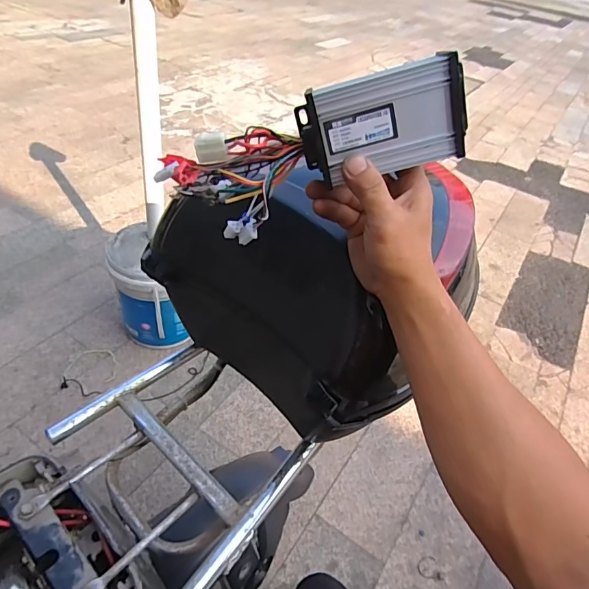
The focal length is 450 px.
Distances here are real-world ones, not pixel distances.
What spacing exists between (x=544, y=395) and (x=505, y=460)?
4.519 feet

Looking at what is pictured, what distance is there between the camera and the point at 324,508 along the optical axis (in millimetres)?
1147

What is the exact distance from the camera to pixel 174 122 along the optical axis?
2.690 meters

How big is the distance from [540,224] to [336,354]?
2243 millimetres

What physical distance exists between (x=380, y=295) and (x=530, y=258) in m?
1.970

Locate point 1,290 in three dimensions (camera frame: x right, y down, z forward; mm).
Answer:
(-1043, -13, 1598)

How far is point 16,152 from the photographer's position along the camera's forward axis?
2.256 meters

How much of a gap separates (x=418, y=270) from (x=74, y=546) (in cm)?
43.2

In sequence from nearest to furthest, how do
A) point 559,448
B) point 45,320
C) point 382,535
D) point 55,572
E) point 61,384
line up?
point 559,448, point 55,572, point 382,535, point 61,384, point 45,320

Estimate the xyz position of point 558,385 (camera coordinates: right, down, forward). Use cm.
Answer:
(89.2, 30.9, 152.0)

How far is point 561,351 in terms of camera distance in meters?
1.643

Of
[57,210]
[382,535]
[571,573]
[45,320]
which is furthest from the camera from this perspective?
[57,210]

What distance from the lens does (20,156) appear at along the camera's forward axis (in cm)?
222.5

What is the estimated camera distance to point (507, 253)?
206.9 cm

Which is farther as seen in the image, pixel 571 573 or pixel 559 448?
pixel 559 448

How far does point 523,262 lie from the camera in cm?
203.1

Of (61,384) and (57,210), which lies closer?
(61,384)

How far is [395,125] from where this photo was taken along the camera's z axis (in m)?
0.328

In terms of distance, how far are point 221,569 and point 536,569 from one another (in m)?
0.298

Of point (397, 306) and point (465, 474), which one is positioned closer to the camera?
point (465, 474)

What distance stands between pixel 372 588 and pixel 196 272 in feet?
3.007

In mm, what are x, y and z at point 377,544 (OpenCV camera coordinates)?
(203, 608, 1094)

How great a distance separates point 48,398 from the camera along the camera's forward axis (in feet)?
4.213
